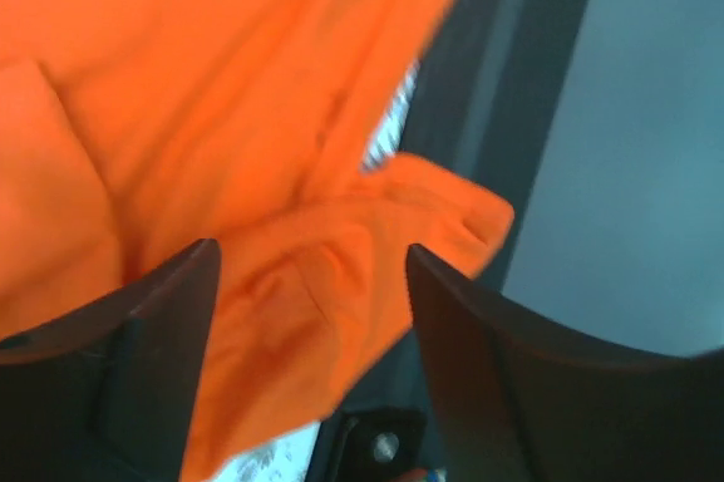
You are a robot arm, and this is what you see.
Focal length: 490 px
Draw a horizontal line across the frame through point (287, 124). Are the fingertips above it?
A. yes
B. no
B

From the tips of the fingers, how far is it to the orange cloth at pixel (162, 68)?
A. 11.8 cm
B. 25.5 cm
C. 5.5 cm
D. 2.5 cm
A

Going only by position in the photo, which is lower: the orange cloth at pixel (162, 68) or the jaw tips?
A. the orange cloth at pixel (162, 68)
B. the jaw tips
B

